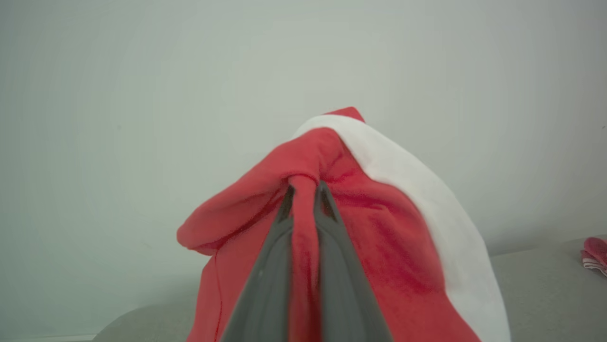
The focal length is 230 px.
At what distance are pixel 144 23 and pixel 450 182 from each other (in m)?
0.60

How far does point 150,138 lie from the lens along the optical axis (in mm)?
358

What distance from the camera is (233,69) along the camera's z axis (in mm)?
336

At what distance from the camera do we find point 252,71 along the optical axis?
340mm

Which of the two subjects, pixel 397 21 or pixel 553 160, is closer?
pixel 397 21

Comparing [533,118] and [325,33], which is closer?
[325,33]

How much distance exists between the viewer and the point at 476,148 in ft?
1.47

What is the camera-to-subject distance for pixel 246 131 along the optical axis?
14.76 inches

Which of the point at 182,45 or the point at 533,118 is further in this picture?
the point at 533,118

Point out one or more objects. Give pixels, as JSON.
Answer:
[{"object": "red-and-white garment", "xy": [389, 237]}]

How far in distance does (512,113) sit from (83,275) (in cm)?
91.7

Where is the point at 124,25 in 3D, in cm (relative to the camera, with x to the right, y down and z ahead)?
(-24.4, -21.0, 29.5)

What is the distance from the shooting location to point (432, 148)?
0.43 metres

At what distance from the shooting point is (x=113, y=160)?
36.2cm

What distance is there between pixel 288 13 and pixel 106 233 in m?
0.49

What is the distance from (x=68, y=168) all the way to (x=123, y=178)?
8.5cm

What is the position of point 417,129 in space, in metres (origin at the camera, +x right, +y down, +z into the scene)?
(0.208, -0.092, 0.415)

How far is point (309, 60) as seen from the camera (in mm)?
344
